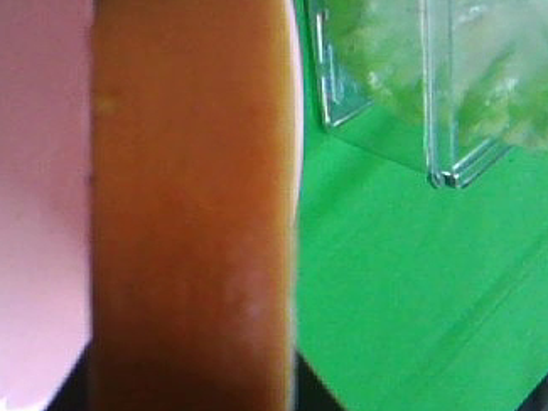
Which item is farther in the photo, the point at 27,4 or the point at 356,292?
the point at 356,292

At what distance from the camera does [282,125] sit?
0.235 feet

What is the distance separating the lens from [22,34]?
0.557 feet

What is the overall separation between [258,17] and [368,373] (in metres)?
0.288

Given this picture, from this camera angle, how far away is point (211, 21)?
7.0 cm

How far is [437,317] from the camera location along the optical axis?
378 mm

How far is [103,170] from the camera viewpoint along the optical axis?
6.9 centimetres

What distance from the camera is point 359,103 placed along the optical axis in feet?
0.917

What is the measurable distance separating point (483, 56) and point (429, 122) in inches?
1.00

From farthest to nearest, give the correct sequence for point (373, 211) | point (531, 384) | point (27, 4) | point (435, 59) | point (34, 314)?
point (531, 384) > point (373, 211) > point (435, 59) > point (34, 314) > point (27, 4)

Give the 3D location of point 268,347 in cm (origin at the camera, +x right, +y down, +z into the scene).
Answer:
(-0.1, 1.3, 7.5)

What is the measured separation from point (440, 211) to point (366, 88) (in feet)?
0.354

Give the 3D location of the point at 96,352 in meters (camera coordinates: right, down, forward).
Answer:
(-0.016, 0.013, 0.072)

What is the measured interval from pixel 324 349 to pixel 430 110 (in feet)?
0.357

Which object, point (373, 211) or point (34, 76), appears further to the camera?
point (373, 211)

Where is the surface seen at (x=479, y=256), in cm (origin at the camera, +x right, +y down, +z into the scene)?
(9.3, 2.3, 39.6)

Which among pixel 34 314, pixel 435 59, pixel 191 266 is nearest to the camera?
pixel 191 266

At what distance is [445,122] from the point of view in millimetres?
247

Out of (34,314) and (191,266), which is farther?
(34,314)

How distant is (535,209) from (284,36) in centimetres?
38.3

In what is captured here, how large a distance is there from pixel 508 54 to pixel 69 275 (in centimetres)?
14.3

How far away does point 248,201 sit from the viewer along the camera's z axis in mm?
71

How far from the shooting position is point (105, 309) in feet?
0.233
